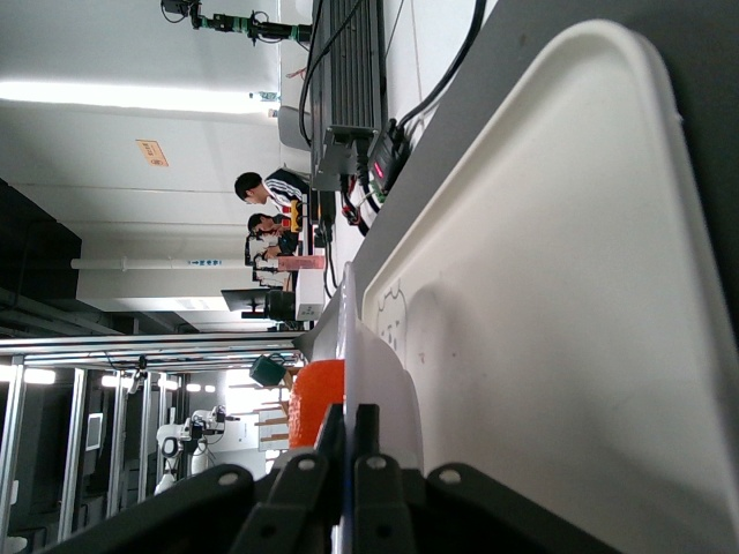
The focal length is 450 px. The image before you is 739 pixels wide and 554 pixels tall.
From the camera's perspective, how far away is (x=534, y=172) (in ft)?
0.534

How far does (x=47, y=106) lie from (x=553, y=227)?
12.636 feet

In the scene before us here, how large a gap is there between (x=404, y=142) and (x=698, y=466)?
31.3cm

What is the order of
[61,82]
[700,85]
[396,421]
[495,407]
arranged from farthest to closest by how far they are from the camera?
[61,82], [495,407], [396,421], [700,85]

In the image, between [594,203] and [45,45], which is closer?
[594,203]

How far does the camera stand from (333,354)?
0.804m

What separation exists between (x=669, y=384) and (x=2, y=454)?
8.099 feet

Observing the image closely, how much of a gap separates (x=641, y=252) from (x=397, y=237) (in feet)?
0.877

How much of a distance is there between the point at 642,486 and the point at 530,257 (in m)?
0.081

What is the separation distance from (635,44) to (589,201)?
45 millimetres

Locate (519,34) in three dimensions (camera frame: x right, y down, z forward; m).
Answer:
(0.059, -0.100, 0.181)

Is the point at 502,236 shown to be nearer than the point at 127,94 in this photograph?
Yes

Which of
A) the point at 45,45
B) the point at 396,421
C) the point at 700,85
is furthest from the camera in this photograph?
the point at 45,45

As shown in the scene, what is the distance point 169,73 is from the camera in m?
2.982

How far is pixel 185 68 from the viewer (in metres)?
2.964

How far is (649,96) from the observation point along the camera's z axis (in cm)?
9.9

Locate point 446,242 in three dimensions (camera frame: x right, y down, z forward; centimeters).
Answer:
(4.1, -2.0, 25.0)

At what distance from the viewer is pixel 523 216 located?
0.559 feet

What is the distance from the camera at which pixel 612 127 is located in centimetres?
12.5

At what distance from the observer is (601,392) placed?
13.0cm

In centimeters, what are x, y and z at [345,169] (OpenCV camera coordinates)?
(-3.3, -13.3, 54.1)

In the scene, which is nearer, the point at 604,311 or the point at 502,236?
the point at 604,311

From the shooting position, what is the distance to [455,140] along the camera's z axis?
0.248 metres
